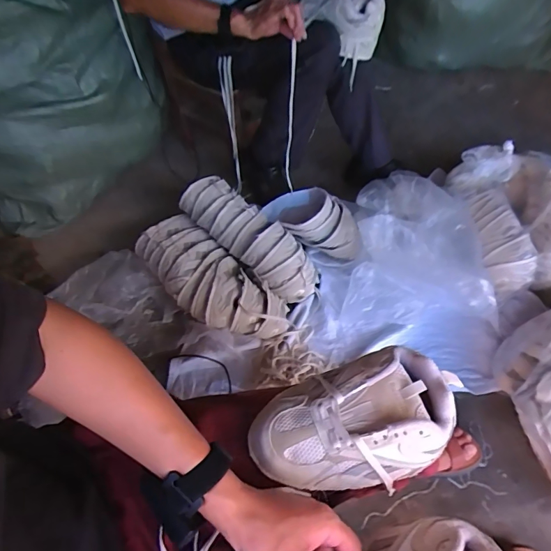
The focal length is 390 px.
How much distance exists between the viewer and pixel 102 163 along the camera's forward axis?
1.08 metres

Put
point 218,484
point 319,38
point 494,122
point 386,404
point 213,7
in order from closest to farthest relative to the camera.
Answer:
point 218,484, point 386,404, point 213,7, point 319,38, point 494,122

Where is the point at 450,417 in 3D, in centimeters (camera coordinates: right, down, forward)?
(18.1, 14.6, 40.6)

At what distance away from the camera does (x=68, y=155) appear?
102.5 cm

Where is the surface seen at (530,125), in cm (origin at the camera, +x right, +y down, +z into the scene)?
(92.8, -54.7, 143.4)

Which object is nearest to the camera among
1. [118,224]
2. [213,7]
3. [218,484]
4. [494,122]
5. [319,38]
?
[218,484]

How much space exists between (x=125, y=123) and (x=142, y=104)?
6.8 centimetres

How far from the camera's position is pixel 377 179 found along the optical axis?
112.9 cm

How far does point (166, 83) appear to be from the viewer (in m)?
1.06

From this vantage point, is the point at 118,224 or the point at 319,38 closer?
the point at 319,38

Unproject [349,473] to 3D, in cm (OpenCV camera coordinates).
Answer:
(7.4, 20.1, 39.8)

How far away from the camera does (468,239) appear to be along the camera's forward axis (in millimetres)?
902

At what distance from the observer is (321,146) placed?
1.22m

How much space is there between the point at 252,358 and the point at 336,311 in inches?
9.78

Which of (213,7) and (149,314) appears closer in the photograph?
(213,7)

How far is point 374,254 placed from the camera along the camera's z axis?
93.1 centimetres

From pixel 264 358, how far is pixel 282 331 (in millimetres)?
81

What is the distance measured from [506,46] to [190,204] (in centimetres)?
126.1

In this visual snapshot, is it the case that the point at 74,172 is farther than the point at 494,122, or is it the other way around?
the point at 494,122

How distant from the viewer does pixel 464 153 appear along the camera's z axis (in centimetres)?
108.3

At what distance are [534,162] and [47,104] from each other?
122.4 cm

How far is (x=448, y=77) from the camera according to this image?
144.5cm

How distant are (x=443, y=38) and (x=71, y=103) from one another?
3.916ft
